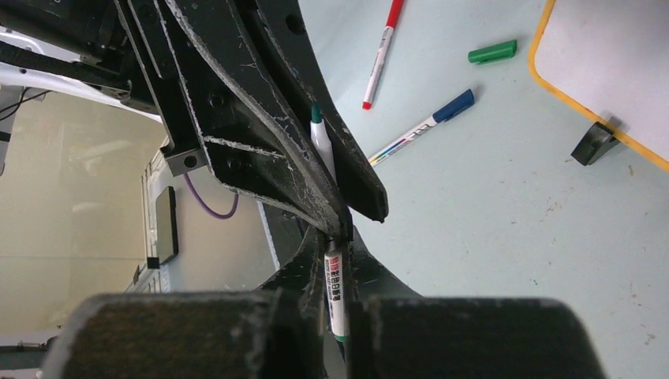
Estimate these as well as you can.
- Suppose the robot picks up the green cap seen at (492,53), then the red marker seen at (381,55). Which way does its hand move between the picks, right or left?
= left
- Seen from the reverse side of a transparent slide of this photo, which side of the red marker seen at (381,55) is the green cap seen at (492,53) on: right or left?
= left
- Picture a shutter sliding down over the image from the top. Which gets covered first: the green cap seen at (492,53) or the blue marker seen at (421,127)?
= the green cap
